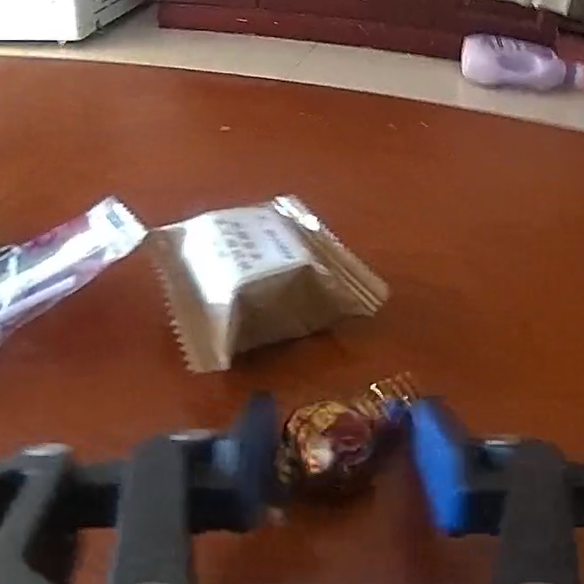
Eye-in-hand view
> What width must the gripper clear to close on the brown pastry packet at (256, 275)? Use a full sentence.
The true width of the brown pastry packet at (256, 275) is 5.7 cm.
> Estimate the distance from the camera to the brown pastry packet at (256, 275). Use a full sentence.
The image puts the brown pastry packet at (256, 275) at a depth of 18.3 cm.
